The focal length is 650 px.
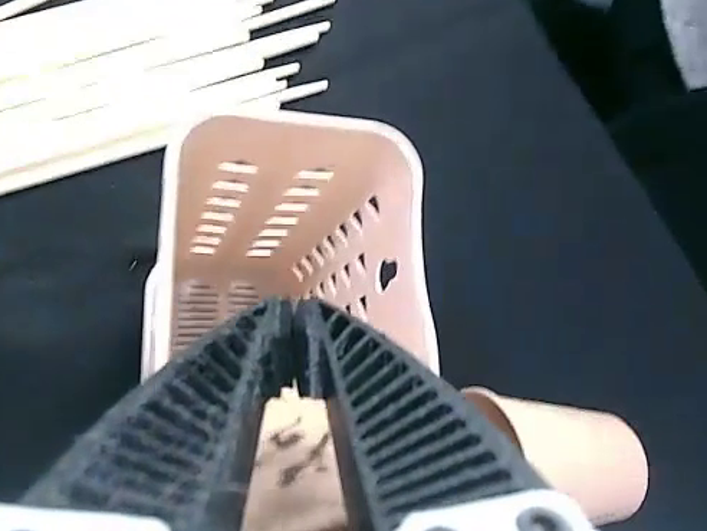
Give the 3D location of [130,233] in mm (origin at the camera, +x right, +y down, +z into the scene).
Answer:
(-112, -16, 326)

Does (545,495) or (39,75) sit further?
(39,75)

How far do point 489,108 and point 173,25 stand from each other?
7.87 inches

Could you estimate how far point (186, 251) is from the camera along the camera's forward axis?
28.7 centimetres

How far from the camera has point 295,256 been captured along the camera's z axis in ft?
1.019

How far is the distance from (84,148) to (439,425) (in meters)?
0.286

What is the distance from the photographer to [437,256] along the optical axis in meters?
0.377

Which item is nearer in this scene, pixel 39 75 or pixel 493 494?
pixel 493 494

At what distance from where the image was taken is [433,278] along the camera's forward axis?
1.222ft

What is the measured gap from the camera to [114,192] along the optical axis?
1.080 ft

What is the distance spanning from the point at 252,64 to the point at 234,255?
0.420 ft

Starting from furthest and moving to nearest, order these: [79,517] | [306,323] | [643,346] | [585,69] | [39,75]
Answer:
1. [585,69]
2. [643,346]
3. [39,75]
4. [306,323]
5. [79,517]

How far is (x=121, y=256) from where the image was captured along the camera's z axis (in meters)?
0.323

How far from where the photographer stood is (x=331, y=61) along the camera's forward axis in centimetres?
38.7

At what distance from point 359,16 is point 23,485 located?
312 mm

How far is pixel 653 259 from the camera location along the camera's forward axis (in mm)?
427

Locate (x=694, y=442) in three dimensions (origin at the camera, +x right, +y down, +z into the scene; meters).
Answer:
(0.204, 0.105, 0.403)

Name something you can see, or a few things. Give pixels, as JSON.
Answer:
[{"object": "printed paper cup", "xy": [566, 452]}]
